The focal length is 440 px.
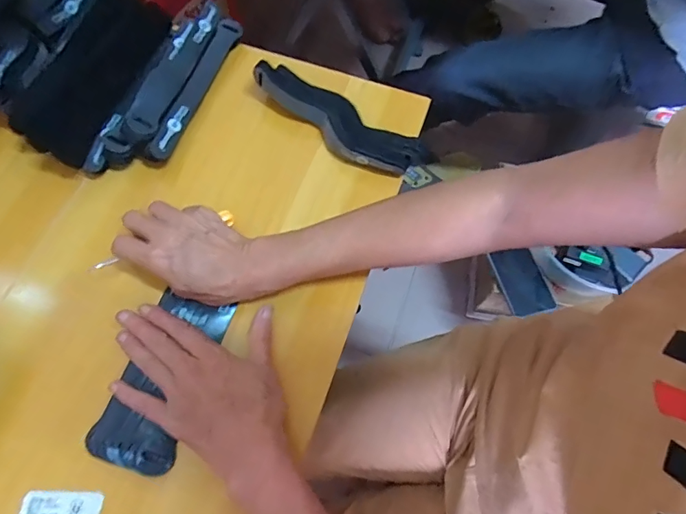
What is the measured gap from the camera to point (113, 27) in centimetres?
46.3

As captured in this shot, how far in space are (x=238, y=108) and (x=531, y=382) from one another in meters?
0.406

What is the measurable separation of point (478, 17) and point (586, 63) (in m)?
0.501

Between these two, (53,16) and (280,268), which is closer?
(280,268)

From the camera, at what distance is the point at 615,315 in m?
0.278

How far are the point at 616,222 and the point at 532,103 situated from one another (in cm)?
55.1

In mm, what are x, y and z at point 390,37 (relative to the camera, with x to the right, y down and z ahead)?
(130, -607, 1206)

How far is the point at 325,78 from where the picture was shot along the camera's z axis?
0.509 m

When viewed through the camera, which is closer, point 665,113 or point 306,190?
point 306,190

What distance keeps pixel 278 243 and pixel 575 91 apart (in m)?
0.607

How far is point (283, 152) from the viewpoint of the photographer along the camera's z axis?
1.620 ft

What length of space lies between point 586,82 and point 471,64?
18.1cm

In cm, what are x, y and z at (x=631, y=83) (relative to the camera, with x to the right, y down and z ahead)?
(45.2, -27.2, 68.5)

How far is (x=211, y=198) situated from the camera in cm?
49.3

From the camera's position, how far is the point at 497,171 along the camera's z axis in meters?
0.326

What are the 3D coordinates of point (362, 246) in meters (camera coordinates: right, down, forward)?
(0.015, -0.008, 0.342)

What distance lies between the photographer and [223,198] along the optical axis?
1.623ft

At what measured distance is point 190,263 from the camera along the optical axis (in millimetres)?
352

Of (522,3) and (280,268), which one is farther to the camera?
(522,3)

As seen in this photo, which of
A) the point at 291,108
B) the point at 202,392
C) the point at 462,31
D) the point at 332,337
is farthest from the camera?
the point at 462,31

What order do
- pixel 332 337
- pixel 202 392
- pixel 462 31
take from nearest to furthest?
pixel 202 392 < pixel 332 337 < pixel 462 31

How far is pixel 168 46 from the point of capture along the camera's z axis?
1.571ft

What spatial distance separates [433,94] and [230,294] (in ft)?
1.775
